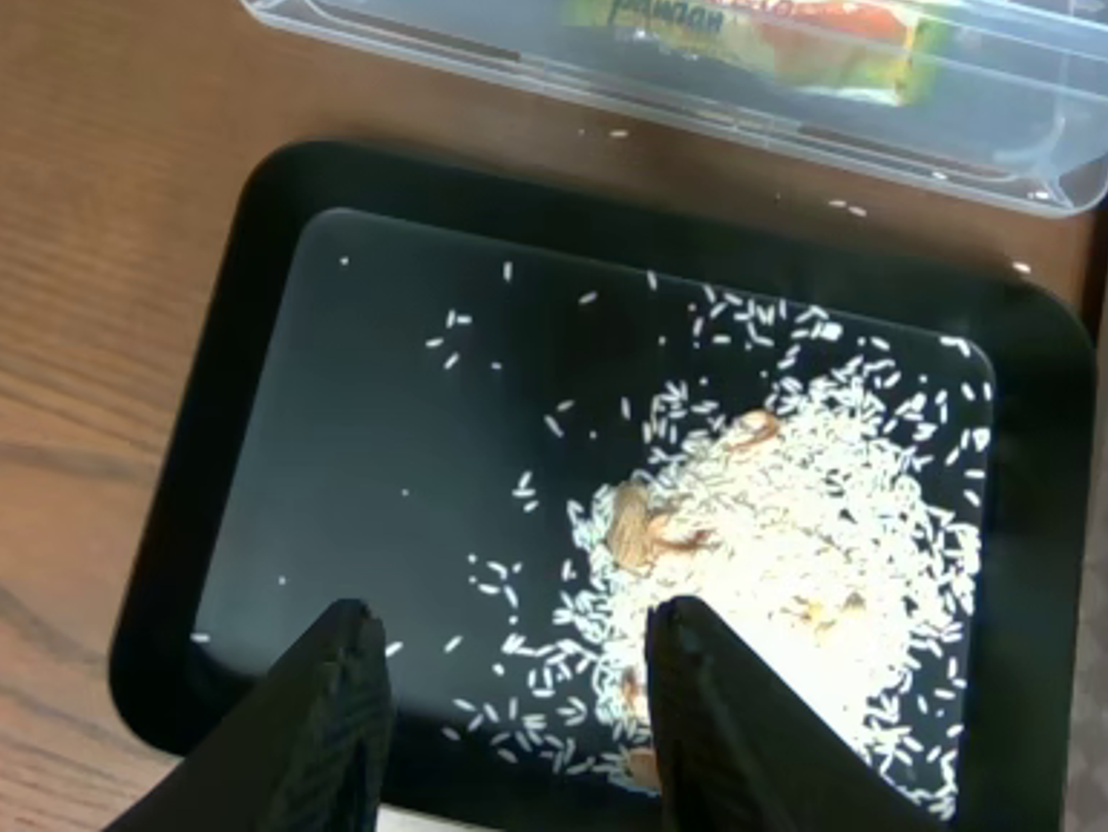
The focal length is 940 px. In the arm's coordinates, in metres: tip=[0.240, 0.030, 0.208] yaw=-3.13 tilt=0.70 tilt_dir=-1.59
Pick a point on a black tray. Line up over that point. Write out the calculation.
Black tray: pixel (378, 237)
Spot straight below the gripper: (479, 580)
Error right in the picture ≈ -0.038 m
Error up in the picture ≈ 0.115 m
Picture right, in the arm's axes = (cos(yaw), sin(yaw)) = (cos(-3.13), sin(-3.13)) = (-1.000, -0.012)
Picture up, in the arm's axes = (-sin(yaw), cos(yaw)) = (0.012, -1.000)
Move = error right · picture right + error up · picture up = -0.038 · (-1.000, -0.012) + 0.115 · (0.012, -1.000) = (0.039, -0.115) m
Target = tip + move = (0.240, 0.030) + (0.039, -0.115) = (0.279, -0.085) m
Length of the move = √(0.039² + (-0.115)²) = 0.121 m
Lined up before moving (within 0.02 m)? 0.121 ≥ 0.02, so no
